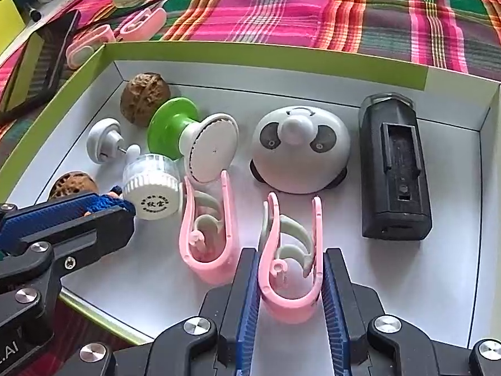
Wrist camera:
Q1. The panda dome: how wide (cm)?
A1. Around 4.4 centimetres, I'd say.

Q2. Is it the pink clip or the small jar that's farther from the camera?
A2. The small jar.

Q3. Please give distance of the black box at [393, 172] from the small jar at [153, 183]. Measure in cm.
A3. About 9.7 centimetres apart.

